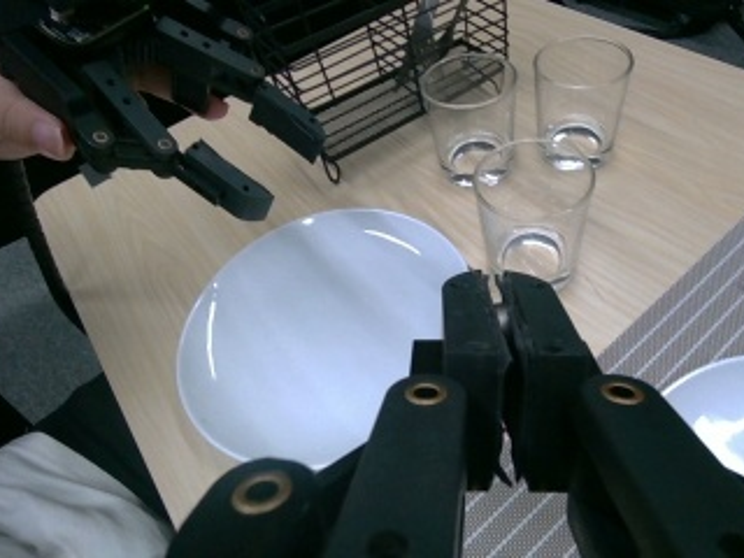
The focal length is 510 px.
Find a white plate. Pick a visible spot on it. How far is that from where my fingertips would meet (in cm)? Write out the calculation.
Where the fingertips would meet: pixel (488, 308), depth ≈ 11.2 cm
White plate: pixel (312, 310), depth ≈ 36.5 cm
Ahead = object depth - fingertip depth = 36.5 - 11.2 = 25.3 cm
Right of the fingertips ≈ -10.6 cm
Down from the fingertips ≈ 1.6 cm
Straight-line distance = √(ahead² + right² + down²) = √(25.3² + (-10.6)² + 1.6²) = 27.5 cm
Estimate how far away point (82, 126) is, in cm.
19.6
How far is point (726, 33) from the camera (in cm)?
165.2
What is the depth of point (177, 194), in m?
0.47
